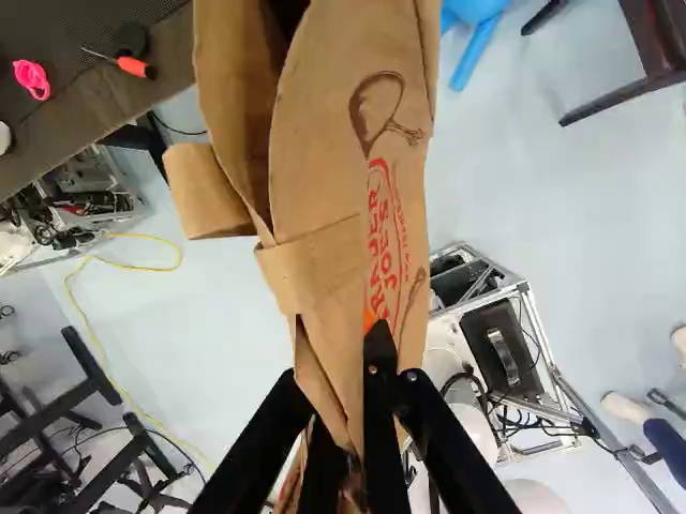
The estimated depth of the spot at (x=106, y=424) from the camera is 1.79 m.
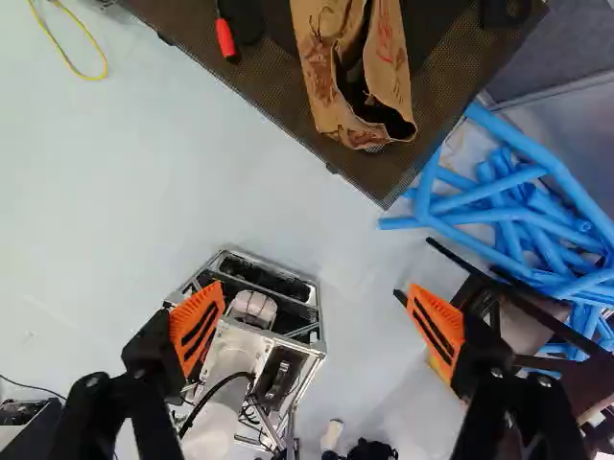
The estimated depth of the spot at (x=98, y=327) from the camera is 1.35 m.
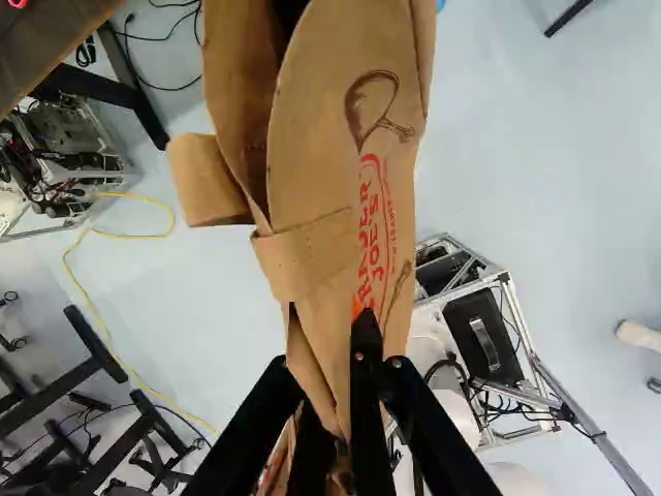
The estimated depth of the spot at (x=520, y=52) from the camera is 0.90 m.
